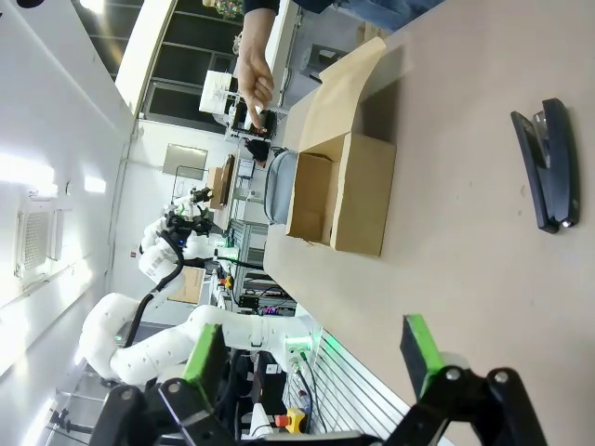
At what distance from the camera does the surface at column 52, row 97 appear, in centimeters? 221.6 cm
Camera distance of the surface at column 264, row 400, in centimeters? 210.3 cm
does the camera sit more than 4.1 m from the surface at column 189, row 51 yep
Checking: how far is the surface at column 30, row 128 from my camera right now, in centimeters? 197.3 cm
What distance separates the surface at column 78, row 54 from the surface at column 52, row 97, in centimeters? 59.2 cm
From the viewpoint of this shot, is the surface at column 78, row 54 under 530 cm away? yep
